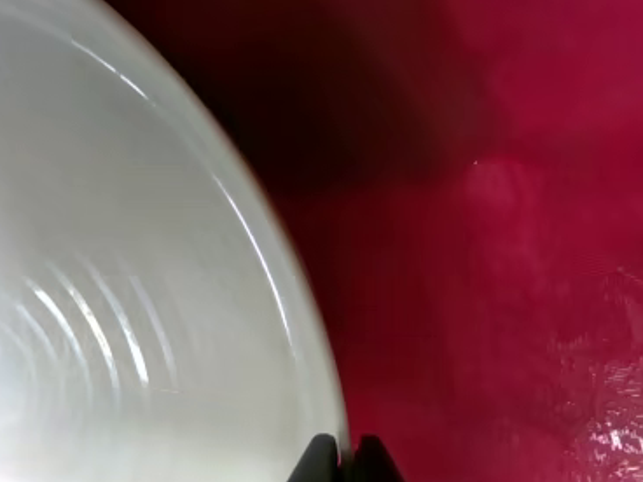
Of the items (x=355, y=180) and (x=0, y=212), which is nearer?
(x=355, y=180)

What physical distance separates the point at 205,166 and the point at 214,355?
38 mm

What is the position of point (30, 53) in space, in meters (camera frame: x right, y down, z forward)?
(-0.053, -0.034, 0.106)

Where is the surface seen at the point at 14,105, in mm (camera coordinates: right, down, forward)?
(-58, -26, 109)

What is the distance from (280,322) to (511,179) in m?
0.050

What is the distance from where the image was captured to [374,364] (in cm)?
10.9

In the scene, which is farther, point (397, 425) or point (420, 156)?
point (397, 425)

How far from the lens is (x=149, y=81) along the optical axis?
10.2cm

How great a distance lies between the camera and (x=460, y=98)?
8.6cm

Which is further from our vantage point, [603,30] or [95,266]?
[95,266]

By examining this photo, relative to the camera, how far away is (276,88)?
0.313 ft

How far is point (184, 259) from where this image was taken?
0.110 meters

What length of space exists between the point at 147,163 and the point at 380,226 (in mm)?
44

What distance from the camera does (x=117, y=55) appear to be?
10.2 centimetres

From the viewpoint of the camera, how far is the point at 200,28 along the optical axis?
9.6 centimetres

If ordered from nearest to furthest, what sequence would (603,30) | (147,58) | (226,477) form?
(603,30) < (147,58) < (226,477)

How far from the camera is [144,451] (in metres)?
0.124

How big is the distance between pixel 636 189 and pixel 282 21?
6.1 centimetres

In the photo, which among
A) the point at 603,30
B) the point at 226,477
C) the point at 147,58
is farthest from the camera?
the point at 226,477

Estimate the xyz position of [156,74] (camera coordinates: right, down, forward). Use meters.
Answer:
(-0.029, -0.029, 0.101)

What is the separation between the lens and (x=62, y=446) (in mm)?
129

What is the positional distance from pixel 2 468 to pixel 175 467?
4.5 centimetres
